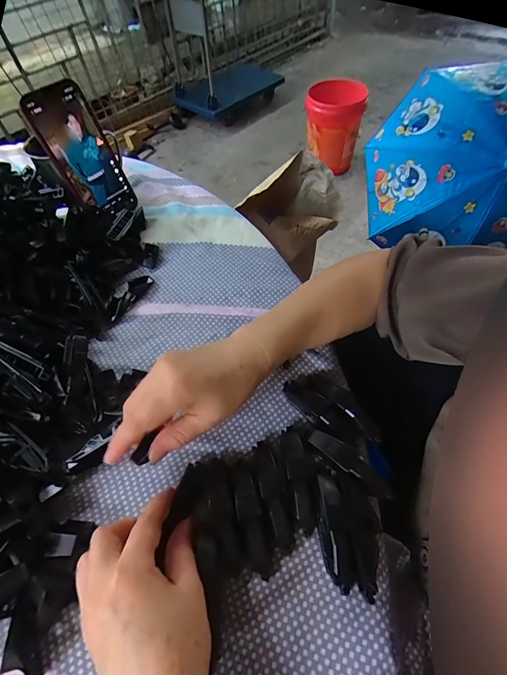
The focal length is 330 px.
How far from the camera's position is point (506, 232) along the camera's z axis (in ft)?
3.964

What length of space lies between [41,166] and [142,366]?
332mm

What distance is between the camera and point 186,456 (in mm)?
292

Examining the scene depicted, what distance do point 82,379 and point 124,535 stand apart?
14.5 cm

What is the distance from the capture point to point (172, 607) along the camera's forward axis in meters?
0.186

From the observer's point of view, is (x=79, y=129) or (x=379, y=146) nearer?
(x=79, y=129)

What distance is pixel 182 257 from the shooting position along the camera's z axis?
1.430ft

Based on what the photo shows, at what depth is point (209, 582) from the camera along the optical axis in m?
0.240

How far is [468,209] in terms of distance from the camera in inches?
46.65

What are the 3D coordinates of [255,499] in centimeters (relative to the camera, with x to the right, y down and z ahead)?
(0.1, 12.0, 24.7)

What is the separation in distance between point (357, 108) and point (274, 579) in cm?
190.9

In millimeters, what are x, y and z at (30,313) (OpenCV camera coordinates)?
(-226, -25, 336)

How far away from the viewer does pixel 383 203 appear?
4.155 feet

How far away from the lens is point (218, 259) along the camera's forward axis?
42.4 cm

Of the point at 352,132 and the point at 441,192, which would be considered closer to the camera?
the point at 441,192

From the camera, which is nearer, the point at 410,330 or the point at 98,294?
the point at 410,330

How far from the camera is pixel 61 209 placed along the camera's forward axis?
0.399 meters

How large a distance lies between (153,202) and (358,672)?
56.8cm

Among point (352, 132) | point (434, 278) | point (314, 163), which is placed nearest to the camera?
point (434, 278)

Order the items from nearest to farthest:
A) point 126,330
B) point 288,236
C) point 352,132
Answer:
point 126,330 → point 288,236 → point 352,132

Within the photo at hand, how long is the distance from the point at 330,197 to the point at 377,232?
1.712ft

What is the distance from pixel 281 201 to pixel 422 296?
0.725 meters

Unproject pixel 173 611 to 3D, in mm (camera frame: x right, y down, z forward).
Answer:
(-44, 153, 185)
